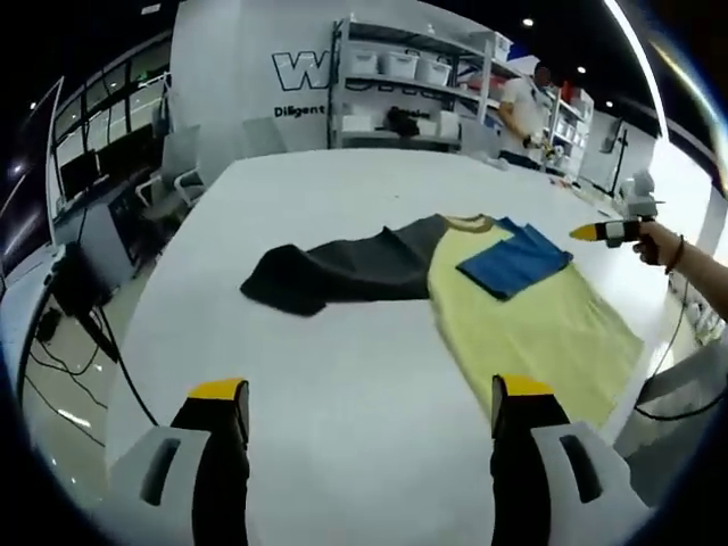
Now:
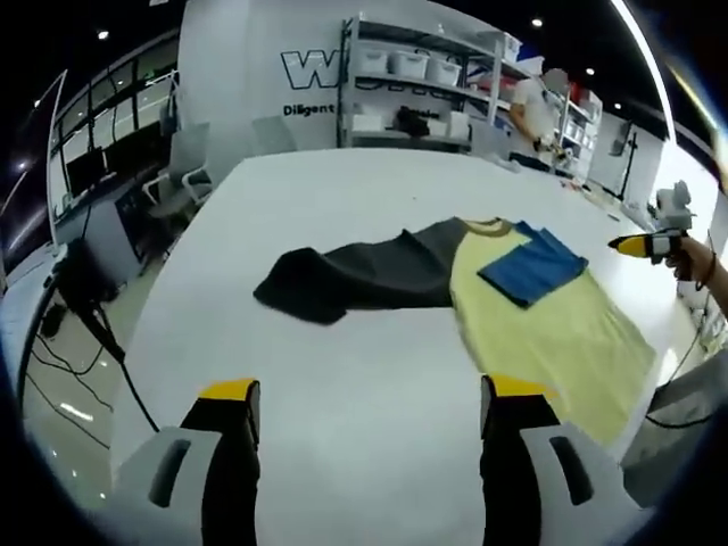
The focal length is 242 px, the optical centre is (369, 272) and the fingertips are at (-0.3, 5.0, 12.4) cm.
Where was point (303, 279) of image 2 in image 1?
[286, 274]
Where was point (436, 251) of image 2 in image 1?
[414, 246]
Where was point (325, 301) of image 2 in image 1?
[306, 295]
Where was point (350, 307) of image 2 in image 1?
[330, 300]
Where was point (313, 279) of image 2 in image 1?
[295, 274]
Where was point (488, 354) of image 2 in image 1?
[464, 345]
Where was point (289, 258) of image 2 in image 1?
[272, 255]
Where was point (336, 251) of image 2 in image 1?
[318, 248]
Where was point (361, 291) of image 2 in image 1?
[341, 285]
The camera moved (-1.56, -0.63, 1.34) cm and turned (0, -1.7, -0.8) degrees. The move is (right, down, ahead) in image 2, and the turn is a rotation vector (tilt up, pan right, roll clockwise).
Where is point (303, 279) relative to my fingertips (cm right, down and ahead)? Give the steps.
In image 1: (286, 274)
Lens distortion: small
With the camera's turn undone = (286, 274) rotated by (0, 1.7, 0.8) degrees = (294, 273)
Shift in x = 294 - 303 = -9 px, too small to triangulate
Estimated depth: about 25.4 cm
Right of the camera: about -7.2 cm
Down from the camera: about 0.7 cm
From the fingertips = (right, down, depth) - fingertips = (-7.2, 0.7, 25.4) - (-0.3, 5.0, 12.4) = (-6.9, -4.3, 13.0) cm
If I closed now, would that point be between the fingertips? no
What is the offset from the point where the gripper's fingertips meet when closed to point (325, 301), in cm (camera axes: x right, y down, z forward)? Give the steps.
In image 1: (306, 295)
Lens distortion: small
With the camera's turn undone = (306, 295) rotated by (0, 1.7, 0.8) degrees = (313, 294)
Shift in x = 313 - 325 = -12 px
Pixels from centre = 313 - 369 = -56 px
Depth = (focal length * move right - pixels from centre * move ahead) / shift = (242 * (-1.56) - (-56) * 1.34) / (-12) = (-377.52 - (-75.04)) / (-12) = -302.48 / (-12) = 25.2 cm
Right of the camera = (x - centre x) * depth / focal length = (325 - 369) * 25.2 / 242 = -4.6 cm
Down from the camera = (y - centre y) * depth / focal length = (301 - 272) * 25.2 / 242 = 3.0 cm
From the fingertips = (right, down, depth) - fingertips = (-4.6, 3.0, 25.2) - (-0.3, 5.0, 12.4) = (-4.3, -2.0, 12.8) cm
If I closed now, would that point be between the fingertips? no
